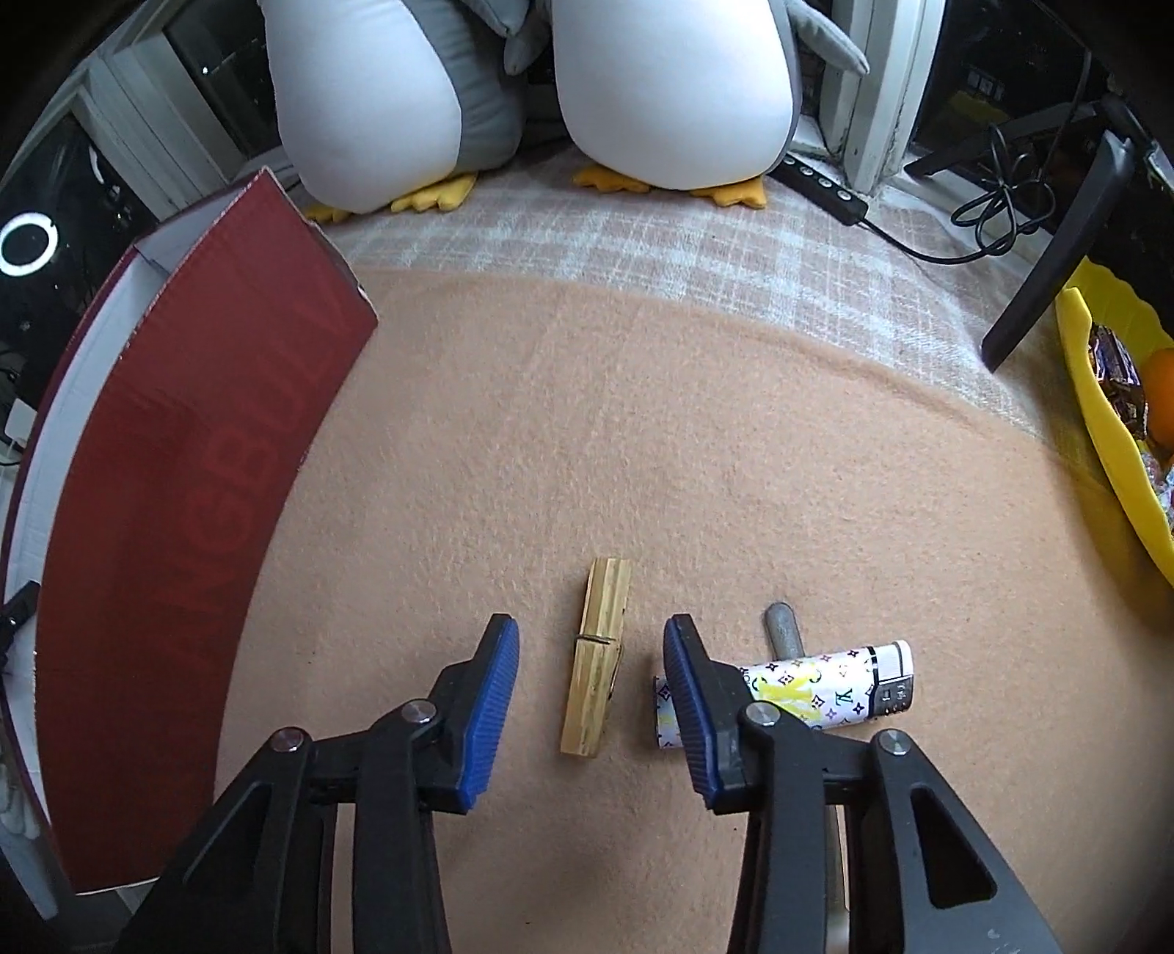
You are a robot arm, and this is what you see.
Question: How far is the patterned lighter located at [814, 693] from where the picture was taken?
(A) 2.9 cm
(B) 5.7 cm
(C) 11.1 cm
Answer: (C)

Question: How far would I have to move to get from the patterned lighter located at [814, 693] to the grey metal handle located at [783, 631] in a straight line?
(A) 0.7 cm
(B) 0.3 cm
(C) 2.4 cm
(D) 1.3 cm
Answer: (C)

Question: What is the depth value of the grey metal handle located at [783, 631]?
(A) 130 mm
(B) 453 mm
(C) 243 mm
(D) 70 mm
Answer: (A)

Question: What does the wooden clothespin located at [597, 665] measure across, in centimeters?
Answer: 1.3 cm

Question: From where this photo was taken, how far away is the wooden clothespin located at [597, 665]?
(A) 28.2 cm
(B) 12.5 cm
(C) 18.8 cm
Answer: (B)

